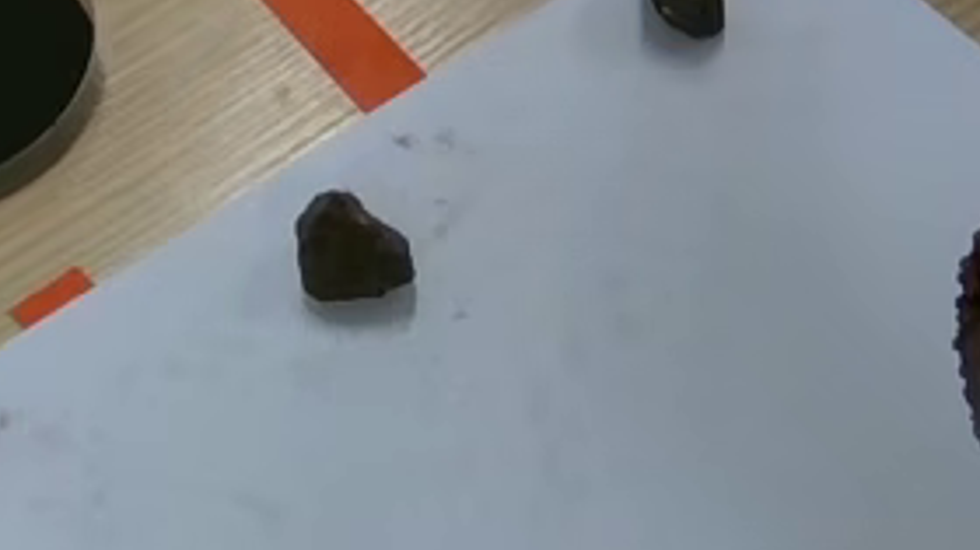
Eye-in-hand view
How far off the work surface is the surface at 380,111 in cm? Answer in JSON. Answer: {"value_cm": 0.0}
